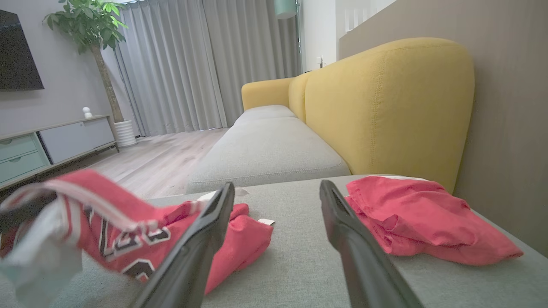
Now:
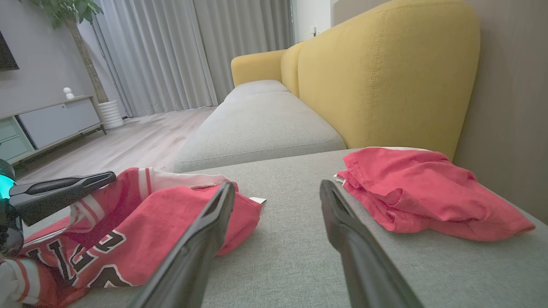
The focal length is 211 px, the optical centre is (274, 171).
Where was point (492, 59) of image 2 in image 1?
[487, 94]
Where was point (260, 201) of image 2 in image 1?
[269, 222]
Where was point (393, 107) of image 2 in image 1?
[394, 137]
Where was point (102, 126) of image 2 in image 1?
[115, 144]
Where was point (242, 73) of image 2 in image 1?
[252, 98]
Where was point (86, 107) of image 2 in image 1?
[102, 125]
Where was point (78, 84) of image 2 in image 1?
[96, 104]
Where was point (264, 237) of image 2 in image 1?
[273, 256]
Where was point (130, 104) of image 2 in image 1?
[143, 124]
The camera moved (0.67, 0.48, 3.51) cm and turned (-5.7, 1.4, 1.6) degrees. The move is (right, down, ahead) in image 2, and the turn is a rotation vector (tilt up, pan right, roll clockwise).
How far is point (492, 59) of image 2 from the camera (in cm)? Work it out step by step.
In image 1: (487, 94)
Lens distortion: too large to triangulate
Depth ≈ 49.5 cm
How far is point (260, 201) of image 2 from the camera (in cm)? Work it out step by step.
In image 1: (269, 222)
Lens distortion: small
Without the rotation = (269, 222) rotated by (5.7, -1.4, -1.6) degrees = (265, 200)
Parallax in x = 265 - 260 = 5 px, too small to triangulate
Depth ≈ 31.1 cm
